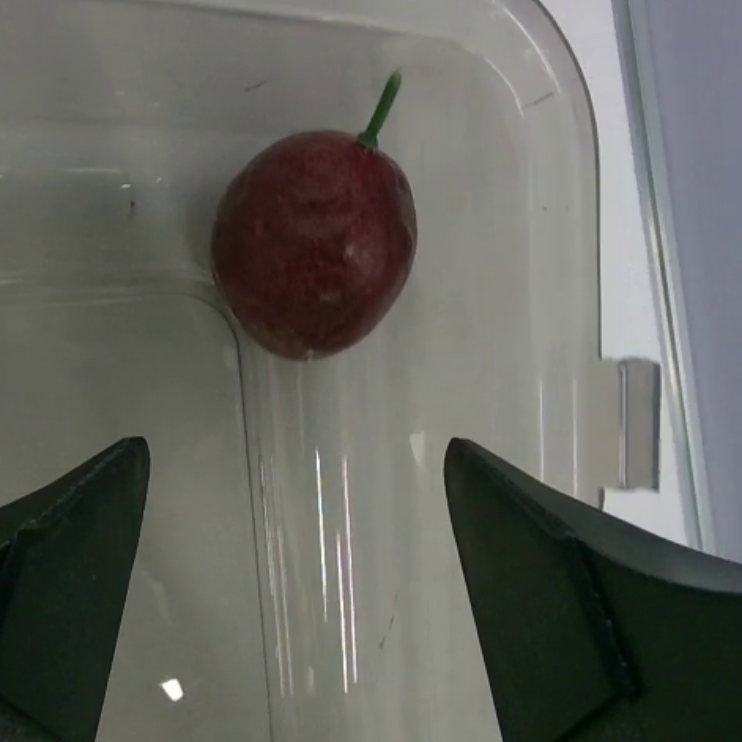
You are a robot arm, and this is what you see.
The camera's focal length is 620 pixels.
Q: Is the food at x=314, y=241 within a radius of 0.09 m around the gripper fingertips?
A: yes
